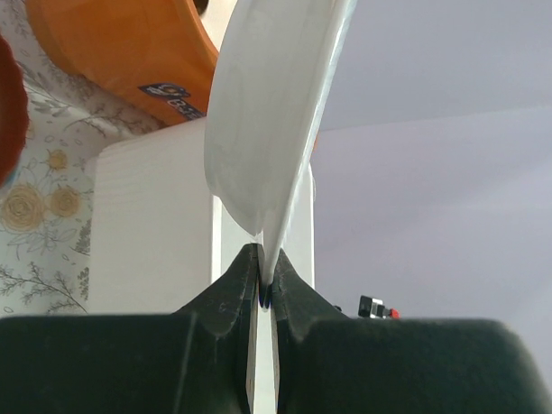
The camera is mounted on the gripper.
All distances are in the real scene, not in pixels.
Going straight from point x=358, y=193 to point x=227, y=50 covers 87 cm.
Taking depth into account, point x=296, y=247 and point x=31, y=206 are 32 cm apart.
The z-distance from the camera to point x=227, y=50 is 14 cm.
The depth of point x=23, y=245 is 29 cm.
